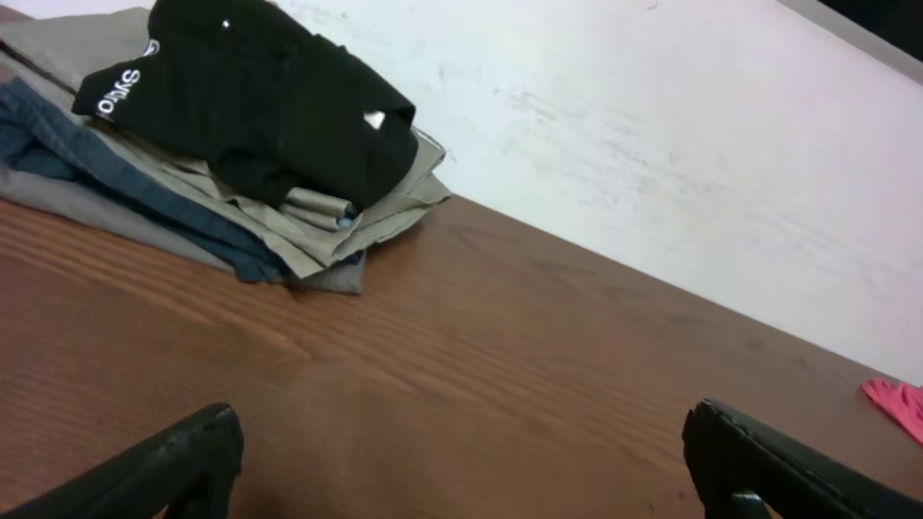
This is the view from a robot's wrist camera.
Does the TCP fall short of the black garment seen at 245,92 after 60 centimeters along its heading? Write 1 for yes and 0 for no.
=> 0
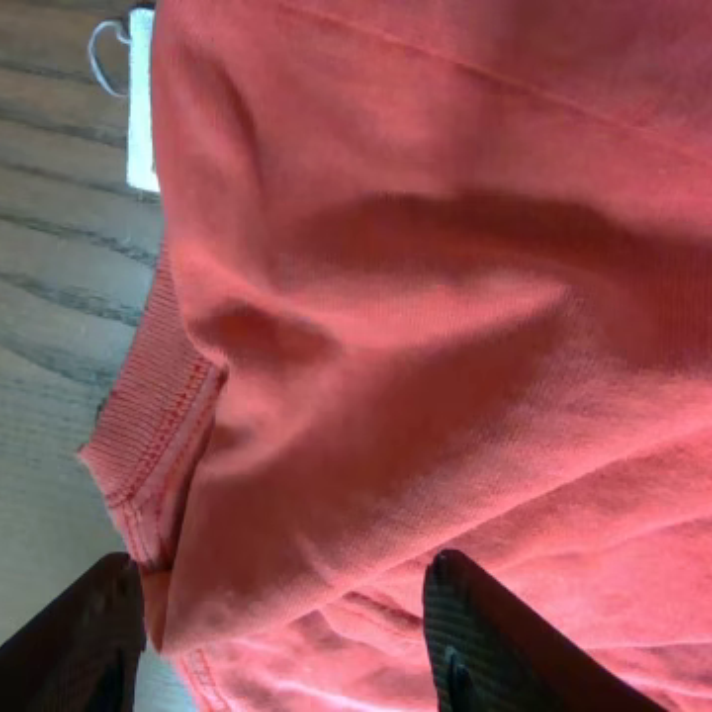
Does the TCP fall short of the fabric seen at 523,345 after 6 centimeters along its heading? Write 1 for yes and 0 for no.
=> 0
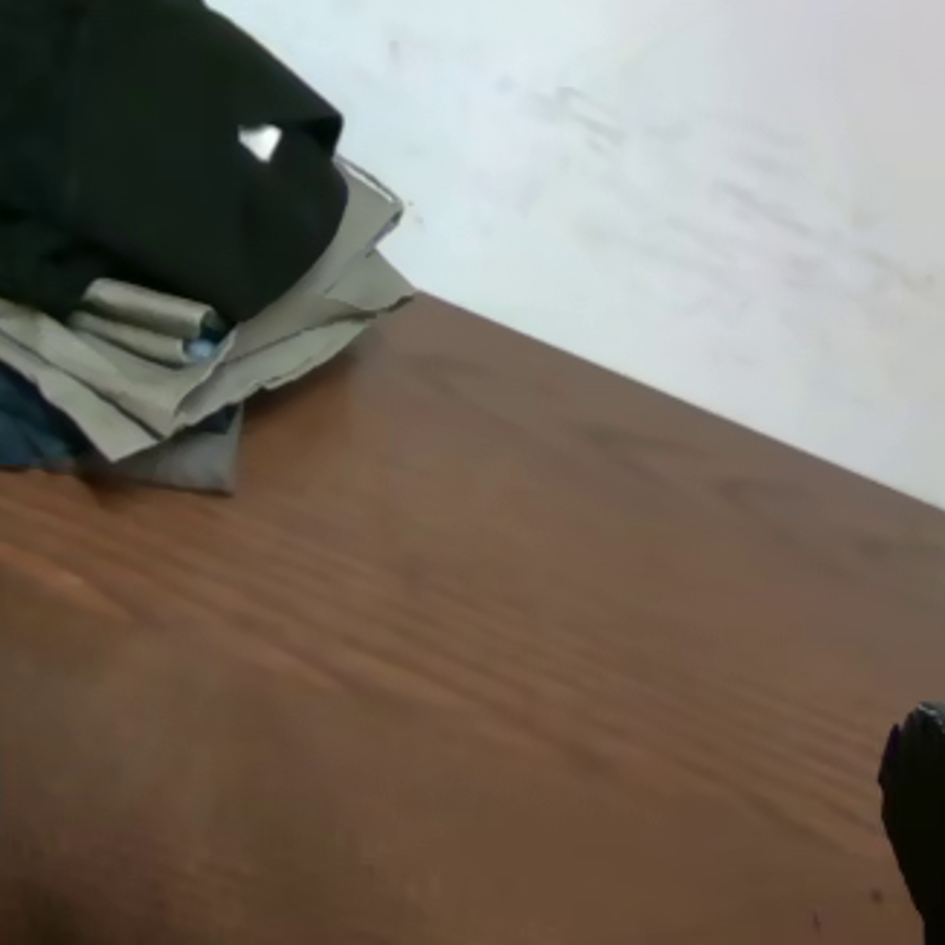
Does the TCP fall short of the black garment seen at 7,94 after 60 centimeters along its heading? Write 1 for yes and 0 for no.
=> 0
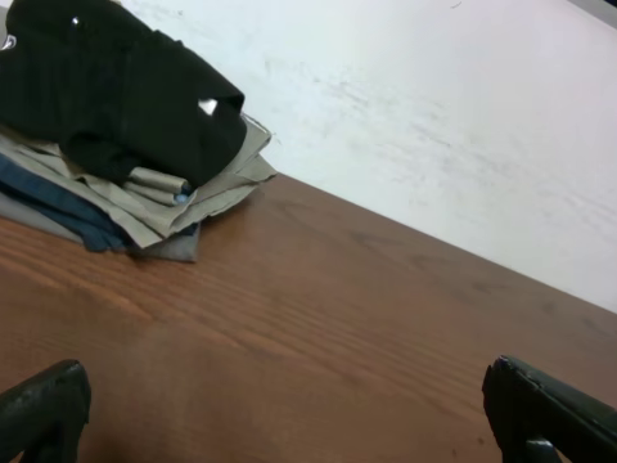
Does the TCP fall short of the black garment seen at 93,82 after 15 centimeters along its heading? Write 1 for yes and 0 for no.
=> 1
